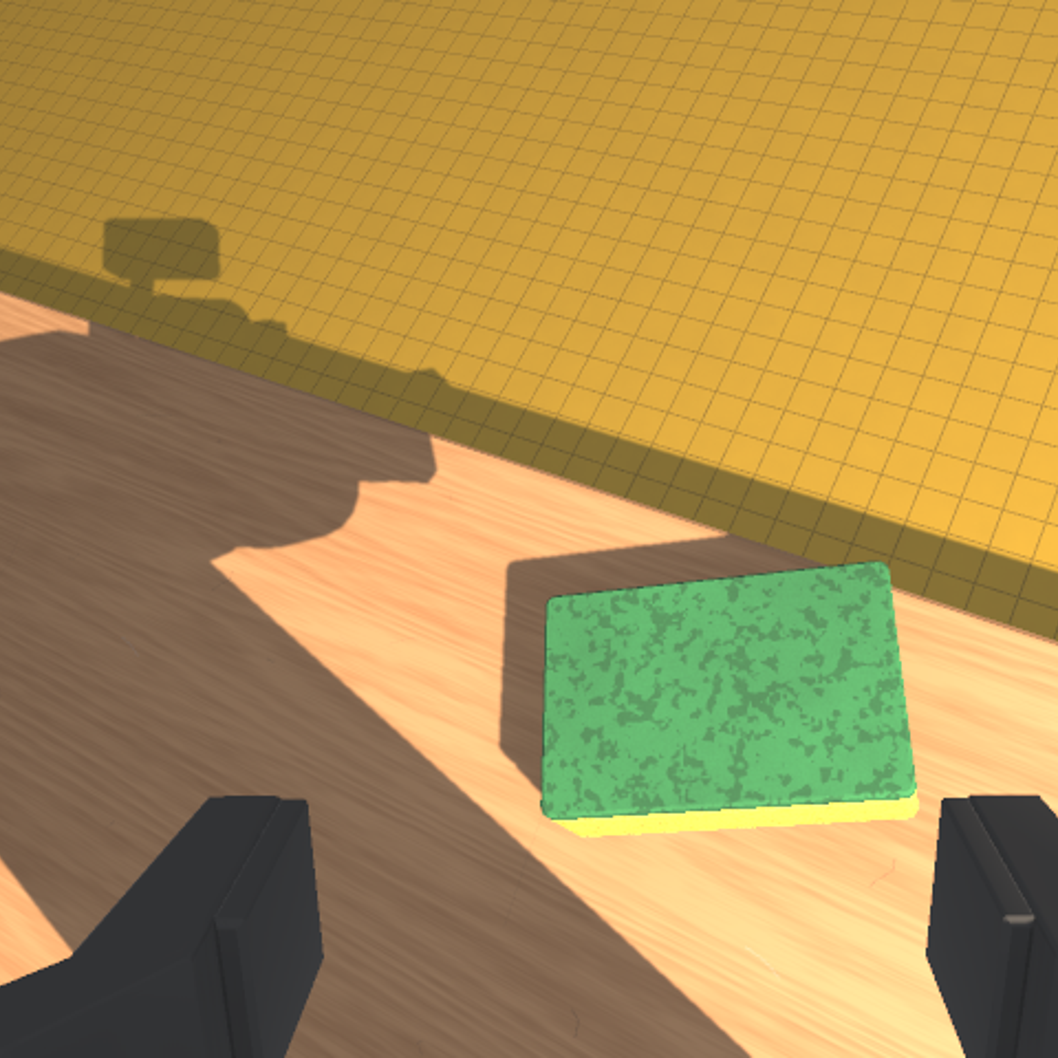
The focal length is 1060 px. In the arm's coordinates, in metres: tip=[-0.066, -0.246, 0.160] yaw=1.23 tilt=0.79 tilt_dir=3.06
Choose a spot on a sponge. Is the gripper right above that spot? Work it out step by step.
Sponge: pixel (726, 704)
Spot straight below the gripper: (836, 987)
Offset right in the picture ~ -0.021 m
Offset up in the picture ~ 0.070 m
Picture right, in the arm's axes = (cos(yaw), sin(yaw)) = (cos(1.23), sin(1.23)) = (0.334, 0.942)
Picture up, in the arm's axes = (-sin(yaw), cos(yaw)) = (-0.942, 0.334)
Move = offset right * picture right + offset up * picture up = -0.021 * (0.334, 0.942) + 0.070 * (-0.942, 0.334) = (-0.073, 0.004) m
New position = tip + move = (-0.066, -0.246) + (-0.073, 0.004) = (-0.139, -0.242) m
Length of the move = sqrt((-0.073)**2 + 0.004**2) = 0.073 m
Lined up (within 0.02 m)? 0.073 >= 0.02, so no
